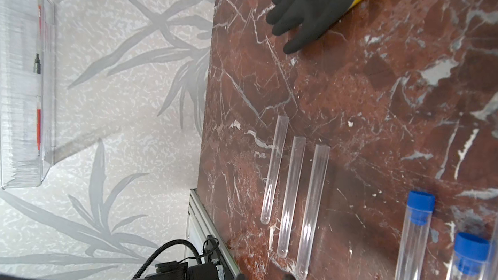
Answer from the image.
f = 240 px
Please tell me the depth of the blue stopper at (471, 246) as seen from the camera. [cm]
13.7 cm
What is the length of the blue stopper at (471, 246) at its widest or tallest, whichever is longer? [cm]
2.2 cm
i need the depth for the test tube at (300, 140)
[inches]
11.2 in
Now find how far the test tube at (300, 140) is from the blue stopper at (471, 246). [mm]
179 mm
